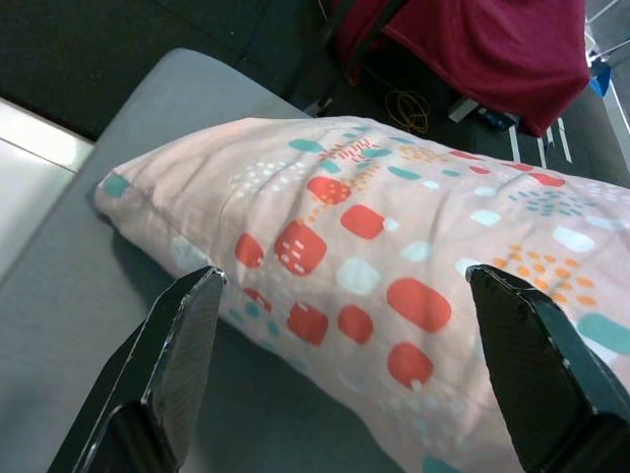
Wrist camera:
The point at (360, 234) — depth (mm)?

About 274 mm.

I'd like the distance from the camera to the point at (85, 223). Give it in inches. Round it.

Estimated at 16 in.

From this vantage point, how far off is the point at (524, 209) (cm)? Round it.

It's roughly 28 cm from the lens.

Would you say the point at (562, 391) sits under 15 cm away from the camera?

yes

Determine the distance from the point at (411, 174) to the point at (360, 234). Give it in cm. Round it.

8 cm

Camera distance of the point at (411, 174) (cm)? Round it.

32 cm from the camera.

